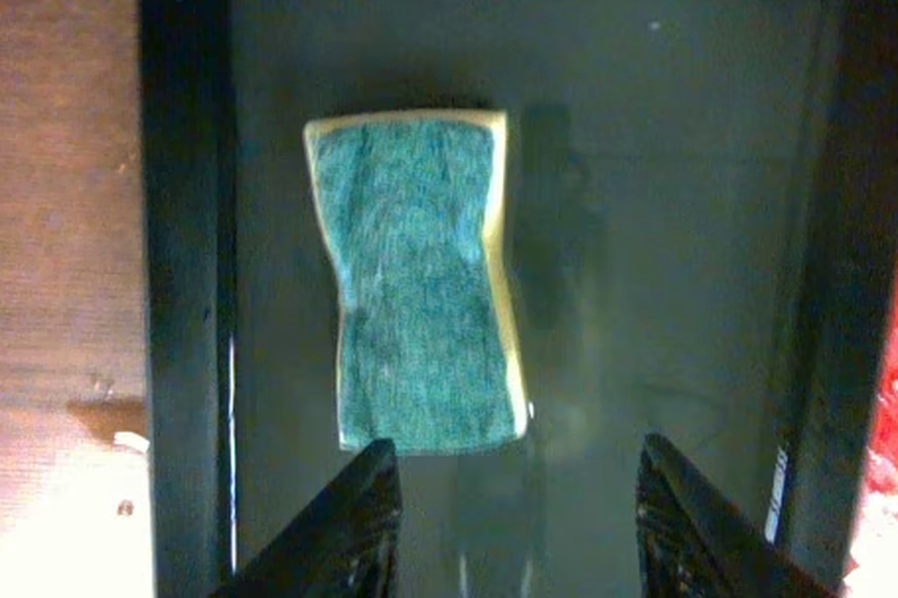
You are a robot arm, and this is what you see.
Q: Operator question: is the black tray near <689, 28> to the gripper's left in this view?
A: no
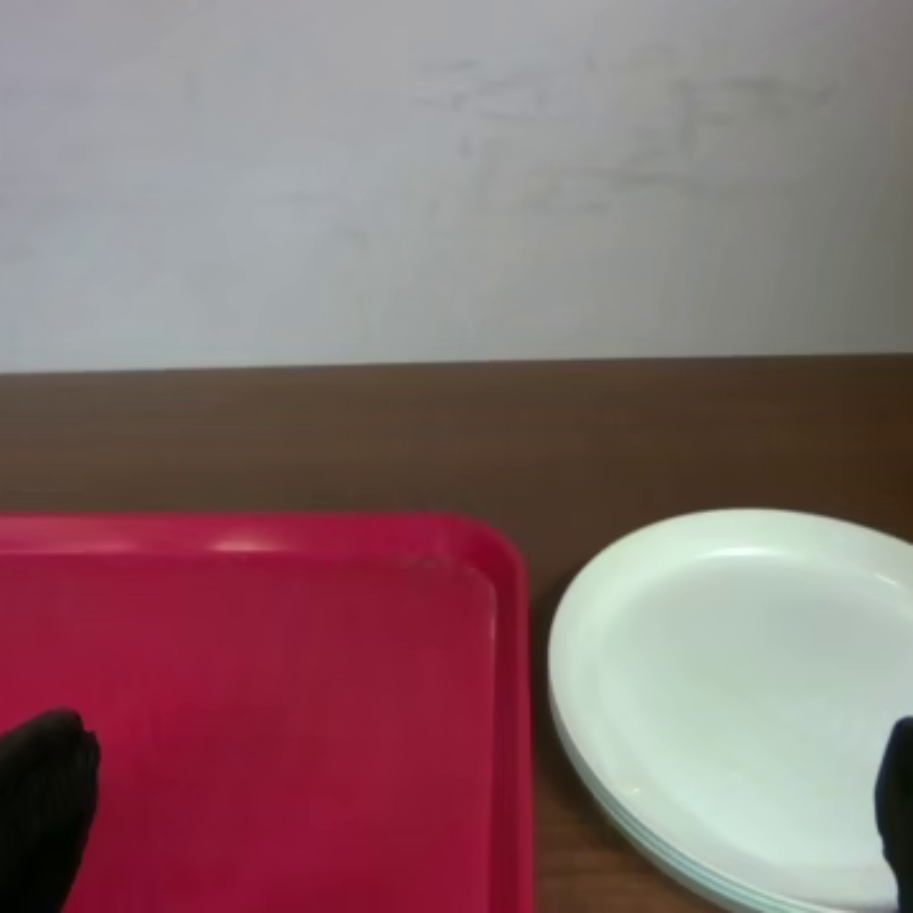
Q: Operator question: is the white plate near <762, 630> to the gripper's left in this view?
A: no
